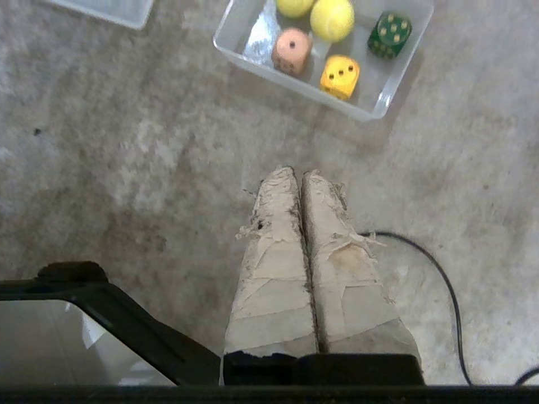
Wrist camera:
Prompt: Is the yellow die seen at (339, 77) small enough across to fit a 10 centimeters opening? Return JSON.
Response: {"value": true}

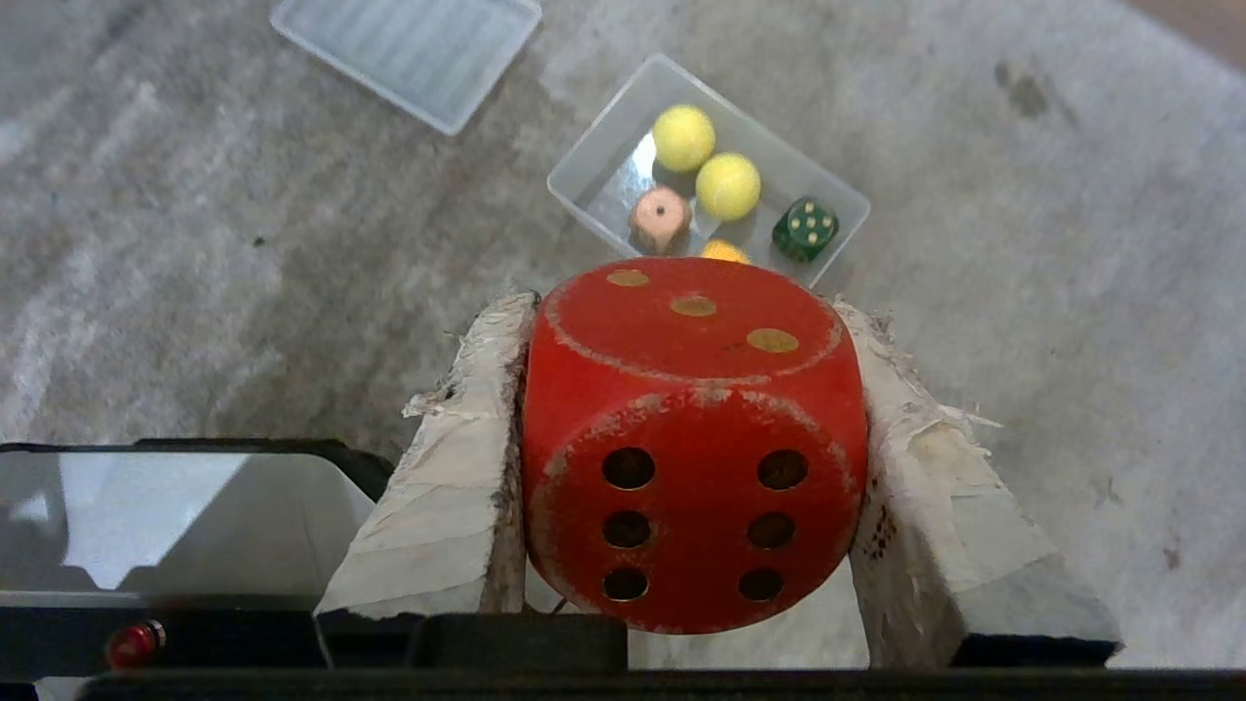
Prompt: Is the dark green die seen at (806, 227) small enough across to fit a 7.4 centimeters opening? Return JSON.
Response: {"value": true}

